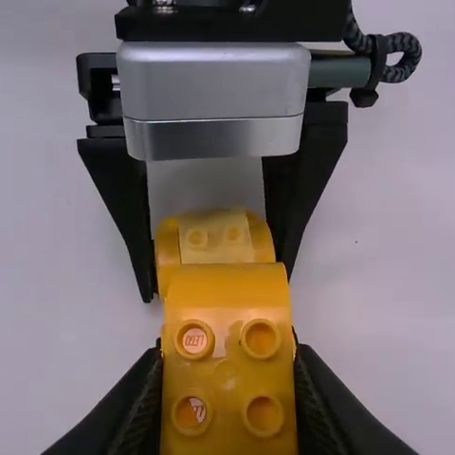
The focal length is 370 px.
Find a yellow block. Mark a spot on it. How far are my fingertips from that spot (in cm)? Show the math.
Where the fingertips would meet: pixel (230, 368), depth ~ 9.5 cm
Yellow block: pixel (227, 343), depth ~ 8.9 cm
Forward = object depth - fingertip depth = 8.9 - 9.5 = -0.6 cm
Right of the fingertips ~ -0.1 cm
Down from the fingertips ~ -0.8 cm
Distance = sqrt(forward**2 + right**2 + down**2) = sqrt((-0.6)**2 + (-0.1)**2 + (-0.8)**2) = 1.0 cm
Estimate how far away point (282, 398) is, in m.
0.083
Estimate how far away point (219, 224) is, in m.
0.165
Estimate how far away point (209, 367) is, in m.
0.086
